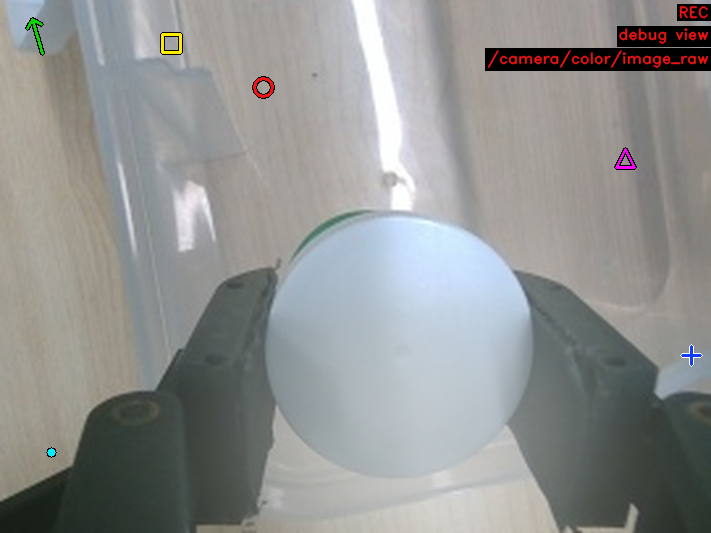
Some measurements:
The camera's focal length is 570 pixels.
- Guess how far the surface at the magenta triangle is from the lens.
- 0.231 meters
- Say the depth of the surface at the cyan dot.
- 0.211 meters
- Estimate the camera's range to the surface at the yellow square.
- 0.213 meters
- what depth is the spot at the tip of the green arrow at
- 0.145 meters
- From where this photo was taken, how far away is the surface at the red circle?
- 0.216 meters
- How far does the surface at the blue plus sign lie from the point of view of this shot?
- 0.234 meters
